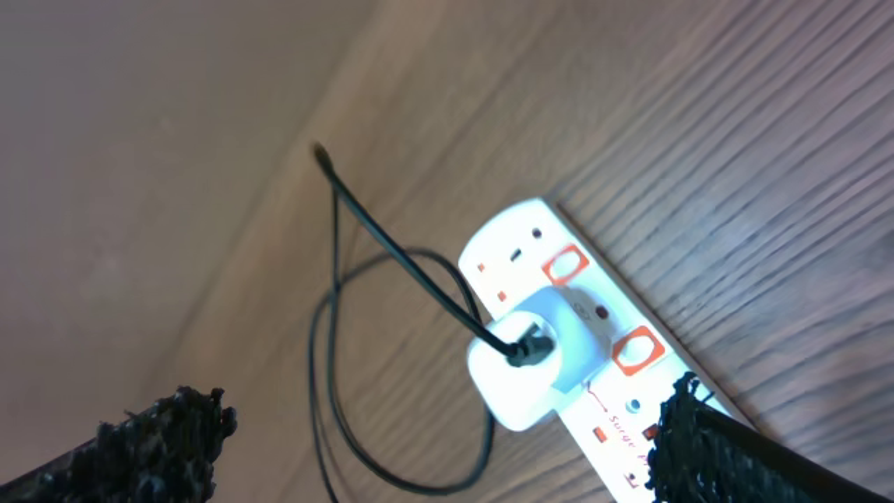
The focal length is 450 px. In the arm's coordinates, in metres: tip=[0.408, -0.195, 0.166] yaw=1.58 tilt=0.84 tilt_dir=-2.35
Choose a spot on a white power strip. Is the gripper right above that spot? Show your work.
White power strip: pixel (525, 253)
Going straight down, the gripper lands at: (644, 356)
Error right in the picture ≈ -0.061 m
Error up in the picture ≈ 0.053 m
Picture right, in the arm's axes = (cos(yaw), sin(yaw)) = (cos(1.58), sin(1.58)) = (-0.009, 1.000)
Picture up, in the arm's axes = (-sin(yaw), cos(yaw)) = (-1.000, -0.009)
Move = error right · picture right + error up · picture up = -0.061 · (-0.009, 1.000) + 0.053 · (-1.000, -0.009) = (-0.052, -0.061) m
Goal = tip + move = (0.408, -0.195) + (-0.052, -0.061) = (0.356, -0.256) m
Length of the move = √((-0.052)² + (-0.061)²) = 0.080 m
Lined up (within 0.02 m)? 0.080 ≥ 0.02, so no
